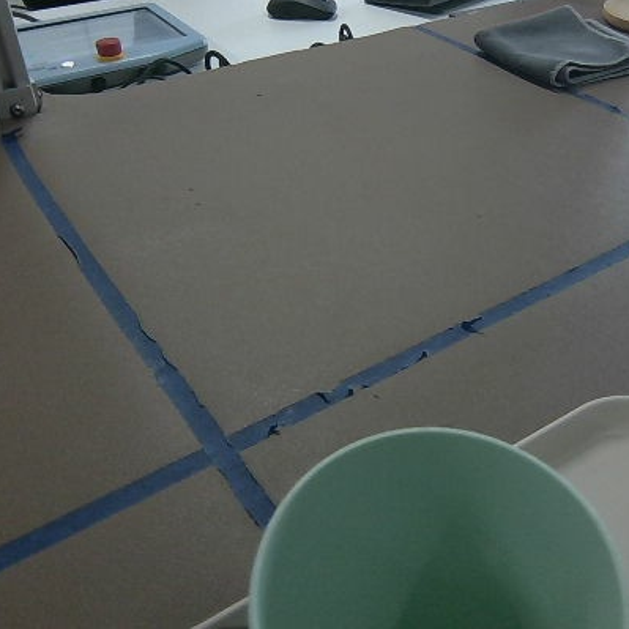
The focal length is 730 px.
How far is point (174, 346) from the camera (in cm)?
33.7
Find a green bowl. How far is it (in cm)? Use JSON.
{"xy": [418, 527], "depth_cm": 19.3}
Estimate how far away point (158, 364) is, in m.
0.33
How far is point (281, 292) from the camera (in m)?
0.37
